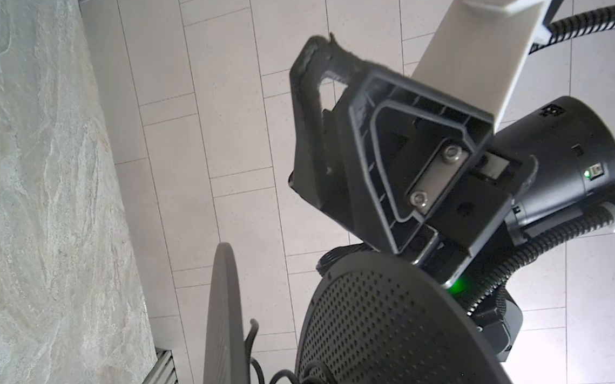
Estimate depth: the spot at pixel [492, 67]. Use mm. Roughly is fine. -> 191 mm.
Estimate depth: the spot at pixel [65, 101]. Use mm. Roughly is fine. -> 531 mm.
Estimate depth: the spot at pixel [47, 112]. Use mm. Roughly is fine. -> 480 mm.
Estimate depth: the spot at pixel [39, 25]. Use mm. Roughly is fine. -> 501 mm.
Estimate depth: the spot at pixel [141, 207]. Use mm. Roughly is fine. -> 740 mm.
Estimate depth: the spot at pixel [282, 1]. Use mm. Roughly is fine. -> 714 mm.
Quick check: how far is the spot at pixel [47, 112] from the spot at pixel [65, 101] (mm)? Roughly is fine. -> 58 mm.
